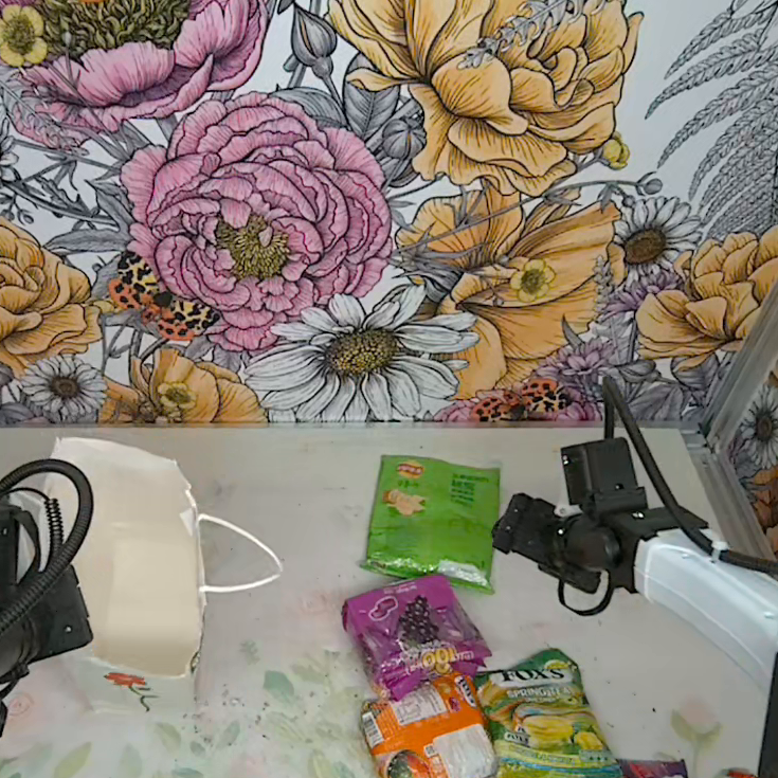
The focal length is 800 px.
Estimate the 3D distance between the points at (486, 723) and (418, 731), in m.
0.079
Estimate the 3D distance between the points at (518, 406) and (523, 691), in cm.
50.4
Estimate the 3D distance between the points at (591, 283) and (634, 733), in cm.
58.4
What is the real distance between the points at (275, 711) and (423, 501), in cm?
36.9
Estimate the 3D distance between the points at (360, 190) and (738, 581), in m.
0.641
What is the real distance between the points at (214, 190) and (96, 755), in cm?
67.7
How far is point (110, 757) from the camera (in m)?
0.896
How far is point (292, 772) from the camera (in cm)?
89.3
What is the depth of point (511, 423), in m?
1.287
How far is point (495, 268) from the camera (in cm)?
106.3
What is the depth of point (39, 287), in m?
1.072
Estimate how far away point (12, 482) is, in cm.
60.1
